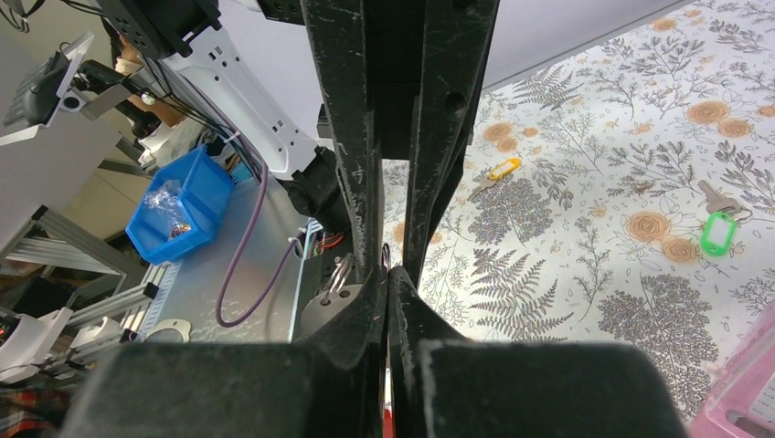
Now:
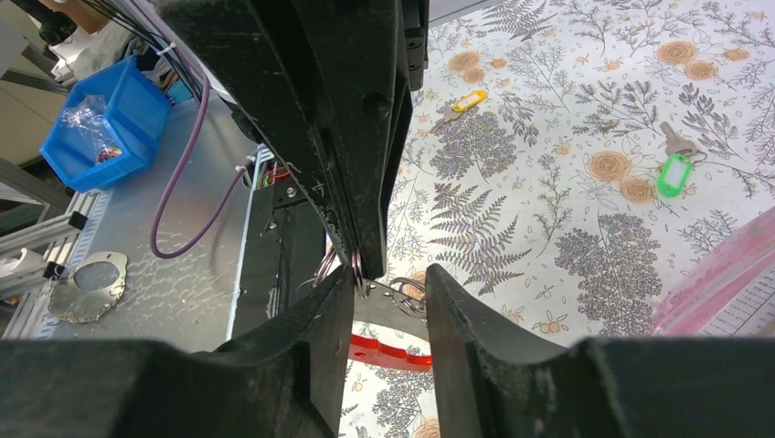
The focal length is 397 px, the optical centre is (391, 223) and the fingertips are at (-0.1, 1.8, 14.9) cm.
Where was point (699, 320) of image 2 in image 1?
[753, 388]
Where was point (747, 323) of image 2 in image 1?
out of view
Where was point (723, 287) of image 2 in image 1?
[769, 348]
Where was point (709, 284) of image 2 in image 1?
[756, 344]
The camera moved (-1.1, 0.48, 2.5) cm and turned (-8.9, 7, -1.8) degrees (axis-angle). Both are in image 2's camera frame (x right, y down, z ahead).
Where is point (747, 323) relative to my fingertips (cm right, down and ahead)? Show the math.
Match in image 1: out of view, so can't triangulate
Depth by eye ≈ 20.7 cm
Right of the camera ≈ 18.8 cm
Down from the camera ≈ 5.3 cm
Offset = (right, down, depth) − fingertips = (18.8, 5.3, 20.7) − (-0.1, 1.8, 14.9) = (18.9, 3.5, 5.8) cm
If I closed now, would that point be between the fingertips? no
